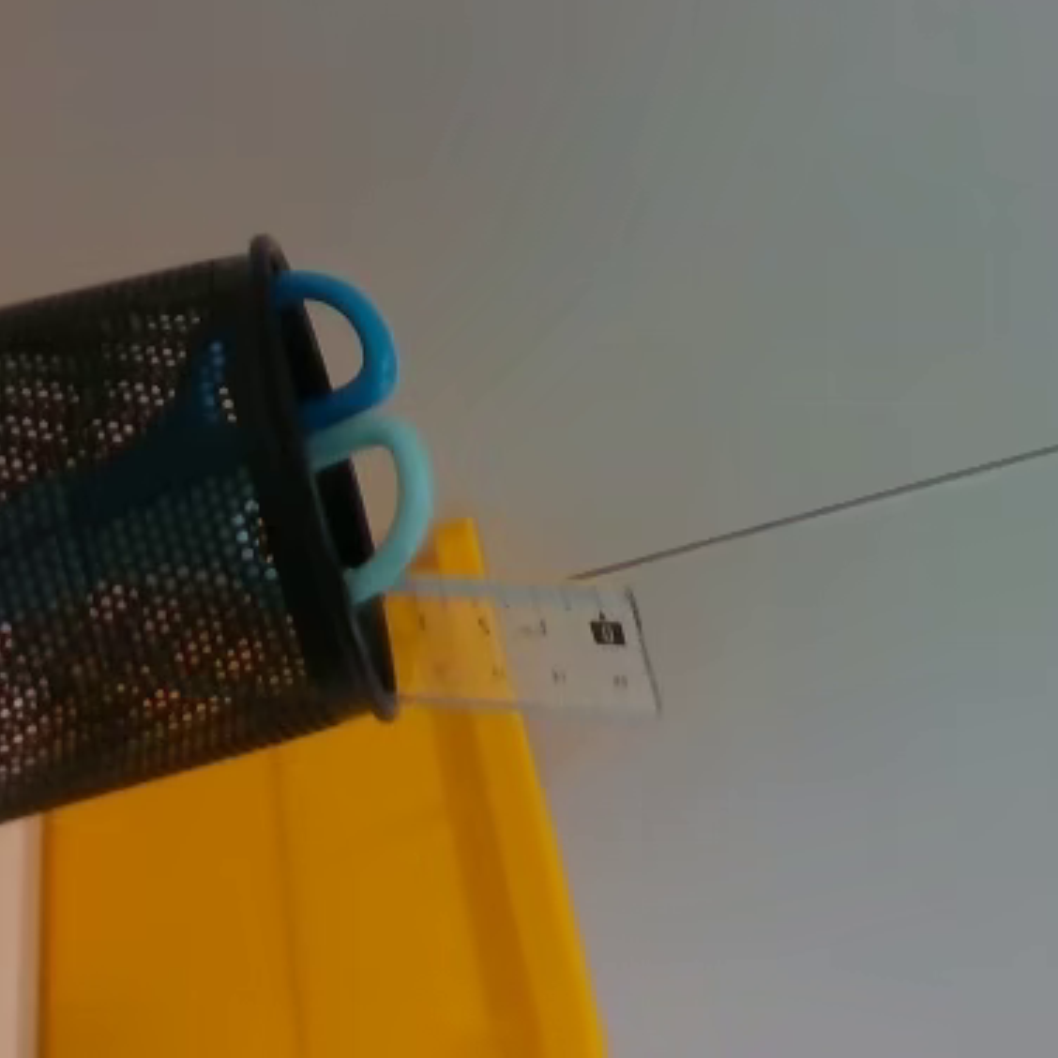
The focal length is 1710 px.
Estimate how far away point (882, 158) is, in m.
0.45
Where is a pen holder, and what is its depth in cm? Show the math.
Position in the image: (116, 550)
Edge pixels: (22, 308), (145, 776)
Size in pixels = sqrt((145 - 22)**2 + (776 - 308)**2) = 484 px
Physical size ~ 7.4 cm
Depth = focal length * physical size / size in pixels = 1710 * 7.4 / 484 = 26.1 cm
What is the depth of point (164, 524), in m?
0.25
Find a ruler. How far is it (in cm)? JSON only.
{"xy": [479, 642], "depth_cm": 26.5}
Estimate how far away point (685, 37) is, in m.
0.41
